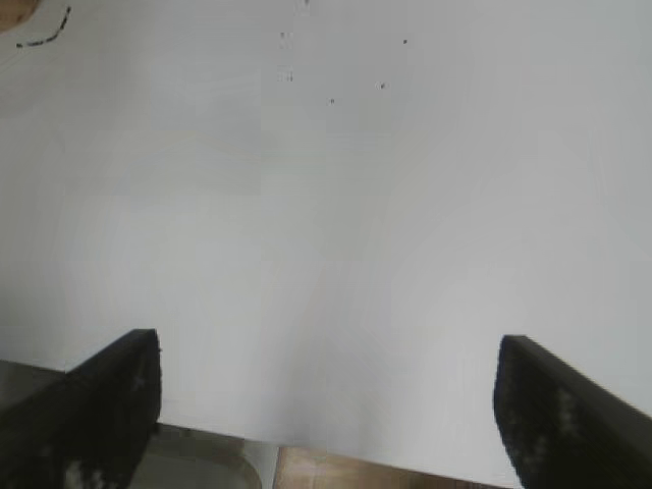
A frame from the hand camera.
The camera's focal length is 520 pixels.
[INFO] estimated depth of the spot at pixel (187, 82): 37.2 centimeters
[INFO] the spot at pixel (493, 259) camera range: 36.6 centimeters
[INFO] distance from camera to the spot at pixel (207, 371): 36.3 centimeters
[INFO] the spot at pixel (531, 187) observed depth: 36.8 centimeters
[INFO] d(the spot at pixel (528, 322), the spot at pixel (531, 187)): 9.4 centimeters
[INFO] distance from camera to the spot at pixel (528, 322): 36.3 centimeters
